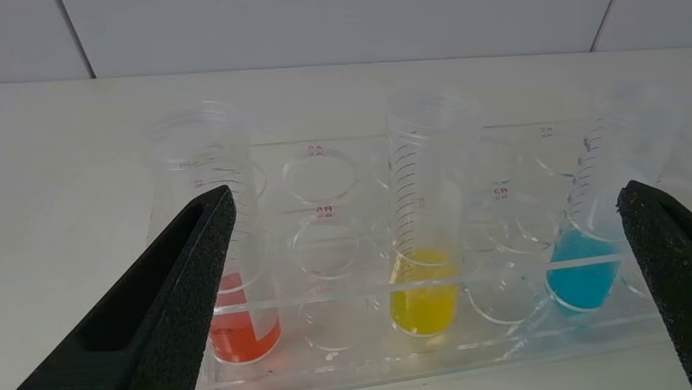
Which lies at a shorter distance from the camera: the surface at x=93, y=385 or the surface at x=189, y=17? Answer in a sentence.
The surface at x=93, y=385 is in front.
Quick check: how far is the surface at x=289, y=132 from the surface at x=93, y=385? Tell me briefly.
Approximately 282 mm.
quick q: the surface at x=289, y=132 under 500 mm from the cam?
yep
